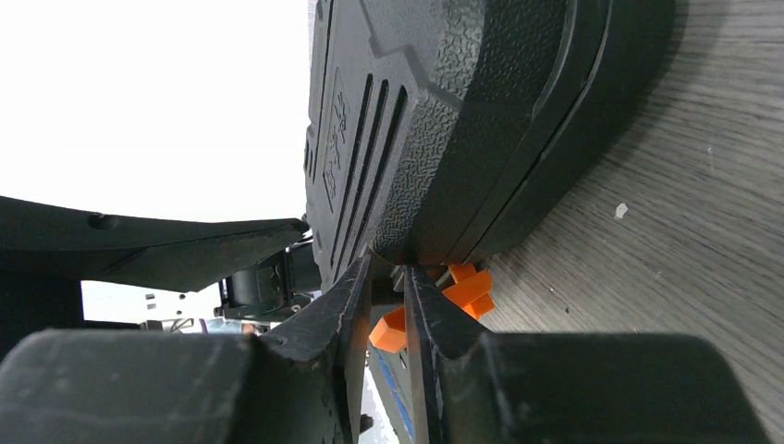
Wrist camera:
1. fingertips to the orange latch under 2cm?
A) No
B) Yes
A
